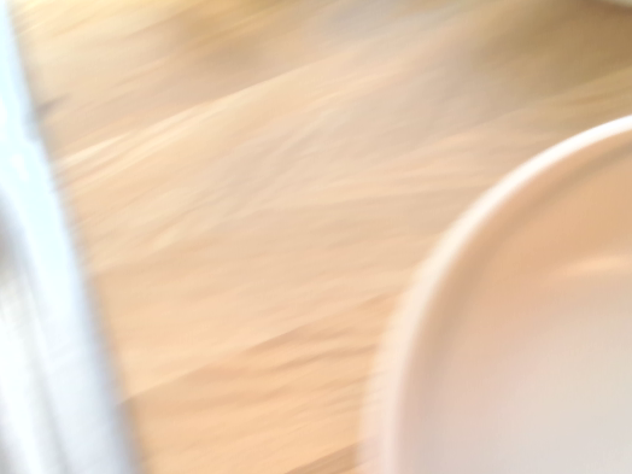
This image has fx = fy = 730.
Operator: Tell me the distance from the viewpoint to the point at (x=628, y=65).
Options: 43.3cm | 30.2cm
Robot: 30.2cm
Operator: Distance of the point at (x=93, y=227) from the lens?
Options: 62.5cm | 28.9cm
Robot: 28.9cm
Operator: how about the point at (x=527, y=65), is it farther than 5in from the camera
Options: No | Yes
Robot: Yes
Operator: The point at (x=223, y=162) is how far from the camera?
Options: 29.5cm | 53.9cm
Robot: 29.5cm
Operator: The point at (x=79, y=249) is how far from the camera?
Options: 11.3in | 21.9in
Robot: 11.3in
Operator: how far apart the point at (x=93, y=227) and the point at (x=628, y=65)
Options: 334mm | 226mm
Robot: 226mm
